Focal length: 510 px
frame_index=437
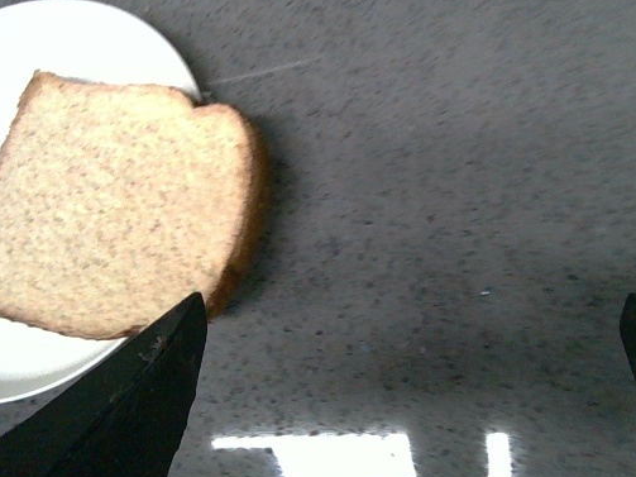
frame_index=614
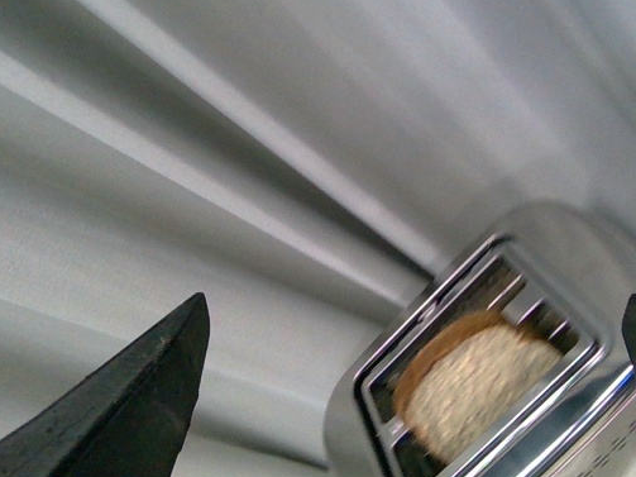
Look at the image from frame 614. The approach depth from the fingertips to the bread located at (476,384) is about 12.9 cm.
